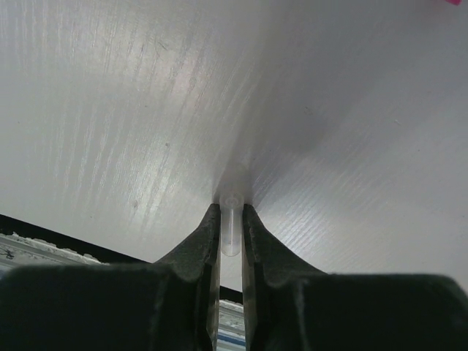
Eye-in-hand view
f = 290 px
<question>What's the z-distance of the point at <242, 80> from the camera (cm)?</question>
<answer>10.5 cm, roughly.</answer>
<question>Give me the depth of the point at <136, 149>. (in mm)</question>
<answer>Somewhere near 130 mm.</answer>
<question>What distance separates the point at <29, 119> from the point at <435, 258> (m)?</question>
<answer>About 0.221 m, straight-line.</answer>
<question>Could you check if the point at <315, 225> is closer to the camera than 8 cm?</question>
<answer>No.</answer>
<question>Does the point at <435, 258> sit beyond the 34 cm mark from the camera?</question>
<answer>No.</answer>
